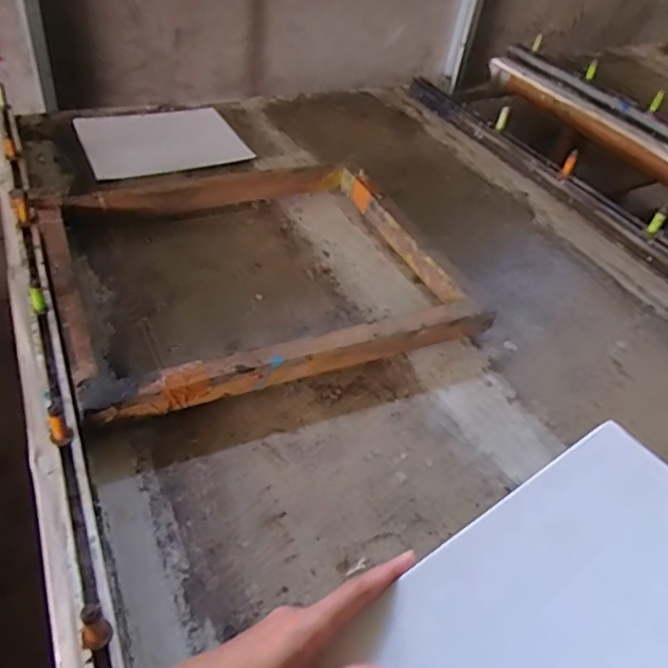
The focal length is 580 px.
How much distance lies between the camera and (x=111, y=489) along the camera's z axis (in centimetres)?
54.9

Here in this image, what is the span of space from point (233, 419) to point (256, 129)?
0.738 metres

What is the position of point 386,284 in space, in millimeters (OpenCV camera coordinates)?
(72, -70, 841)

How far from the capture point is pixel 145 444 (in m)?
0.584

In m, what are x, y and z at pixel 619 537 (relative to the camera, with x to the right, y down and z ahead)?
(0.160, 0.115, 0.347)

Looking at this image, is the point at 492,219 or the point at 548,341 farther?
the point at 492,219

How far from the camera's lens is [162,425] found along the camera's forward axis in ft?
1.966

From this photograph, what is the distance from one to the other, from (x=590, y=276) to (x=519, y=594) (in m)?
0.687

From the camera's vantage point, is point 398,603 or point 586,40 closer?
point 398,603

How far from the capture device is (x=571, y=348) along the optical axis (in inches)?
31.05

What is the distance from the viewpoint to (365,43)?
1.823 meters

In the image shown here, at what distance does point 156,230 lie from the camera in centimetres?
85.5

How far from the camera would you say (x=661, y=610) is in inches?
12.93

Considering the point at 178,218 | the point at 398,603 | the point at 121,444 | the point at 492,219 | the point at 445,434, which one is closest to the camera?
the point at 398,603

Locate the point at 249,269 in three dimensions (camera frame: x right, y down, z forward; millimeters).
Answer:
(-121, -92, 826)

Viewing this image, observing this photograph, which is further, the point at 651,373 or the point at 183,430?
the point at 651,373

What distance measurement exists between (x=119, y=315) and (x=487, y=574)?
0.553 m

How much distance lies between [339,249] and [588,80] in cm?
93.4

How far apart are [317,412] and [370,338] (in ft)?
0.346

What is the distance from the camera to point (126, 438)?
22.89 inches

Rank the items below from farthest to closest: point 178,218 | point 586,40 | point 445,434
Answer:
1. point 586,40
2. point 178,218
3. point 445,434

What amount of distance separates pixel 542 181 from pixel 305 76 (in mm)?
958

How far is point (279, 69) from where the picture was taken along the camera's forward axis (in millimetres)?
1702
